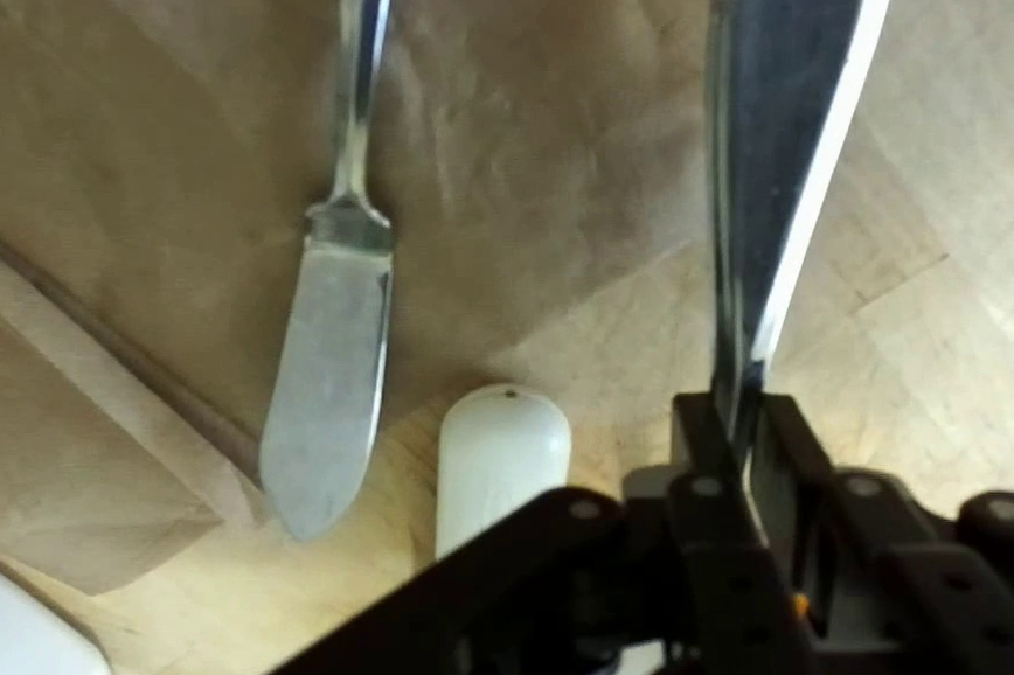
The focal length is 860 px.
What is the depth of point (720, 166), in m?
0.138
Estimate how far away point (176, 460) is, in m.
0.200
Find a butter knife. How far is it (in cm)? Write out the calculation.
Location: (327, 373)
Edges: (306, 233), (394, 247)
Size in the image = √((394 - 306)² + (247 - 233)²) = 89 px
Physical size ≈ 1.7 cm
Distance from the camera = focal length × physical size / size in the image = 860 × 1.7 / 89 = 16.4 cm
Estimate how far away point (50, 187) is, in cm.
15.9
